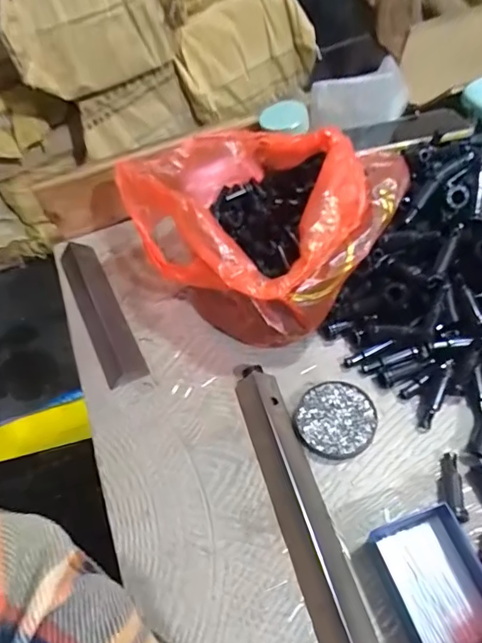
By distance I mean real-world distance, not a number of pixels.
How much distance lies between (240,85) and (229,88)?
38 mm

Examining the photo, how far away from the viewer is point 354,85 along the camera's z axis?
62.8cm

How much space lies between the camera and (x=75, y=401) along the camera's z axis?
1.534m

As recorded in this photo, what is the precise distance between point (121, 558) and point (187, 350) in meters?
0.244

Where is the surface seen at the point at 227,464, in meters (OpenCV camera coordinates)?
(-0.014, 0.152, 0.501)

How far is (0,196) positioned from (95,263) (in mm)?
1544

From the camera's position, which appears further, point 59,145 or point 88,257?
point 59,145

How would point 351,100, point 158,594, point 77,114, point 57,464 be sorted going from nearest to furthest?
point 158,594 → point 351,100 → point 57,464 → point 77,114

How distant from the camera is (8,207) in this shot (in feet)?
6.556

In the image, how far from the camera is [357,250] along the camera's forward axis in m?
0.516

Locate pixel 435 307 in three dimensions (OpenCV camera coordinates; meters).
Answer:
(0.216, -0.015, 0.525)

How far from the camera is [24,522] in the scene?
0.300 m

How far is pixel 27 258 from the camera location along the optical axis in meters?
2.099

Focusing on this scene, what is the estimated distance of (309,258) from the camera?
1.535 ft

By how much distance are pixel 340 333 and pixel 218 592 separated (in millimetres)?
310

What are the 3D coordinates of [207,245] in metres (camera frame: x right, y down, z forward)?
(-0.034, -0.078, 0.502)

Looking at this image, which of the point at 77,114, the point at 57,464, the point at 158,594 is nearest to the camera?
the point at 158,594

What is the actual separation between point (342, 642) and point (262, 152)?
0.551 meters

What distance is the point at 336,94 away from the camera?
63.2 cm

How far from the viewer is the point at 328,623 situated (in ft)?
1.305

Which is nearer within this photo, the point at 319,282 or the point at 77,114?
the point at 319,282

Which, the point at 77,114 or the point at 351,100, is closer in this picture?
the point at 351,100

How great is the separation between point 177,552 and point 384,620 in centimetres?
20.1
